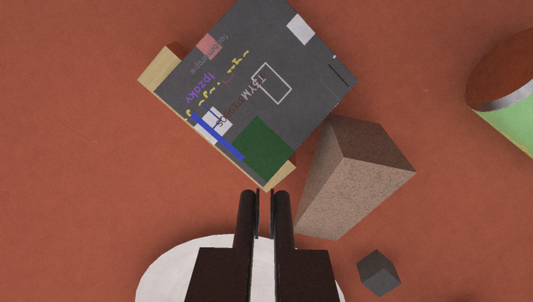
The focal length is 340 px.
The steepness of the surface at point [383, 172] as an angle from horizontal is 34 degrees.
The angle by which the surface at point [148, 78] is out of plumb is 90 degrees.
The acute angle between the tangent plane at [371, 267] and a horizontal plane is 90 degrees.
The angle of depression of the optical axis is 65 degrees.
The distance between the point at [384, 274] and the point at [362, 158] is 15.8cm.
